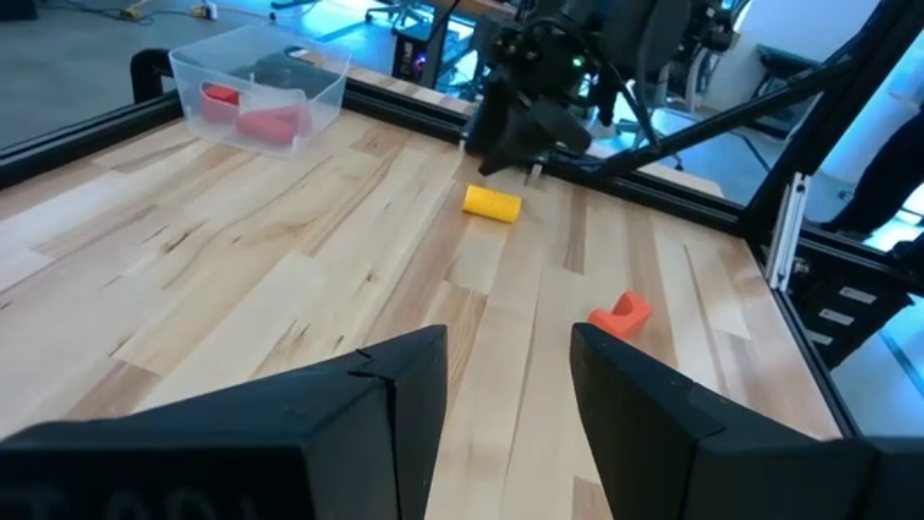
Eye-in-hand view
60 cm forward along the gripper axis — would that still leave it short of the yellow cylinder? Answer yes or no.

no

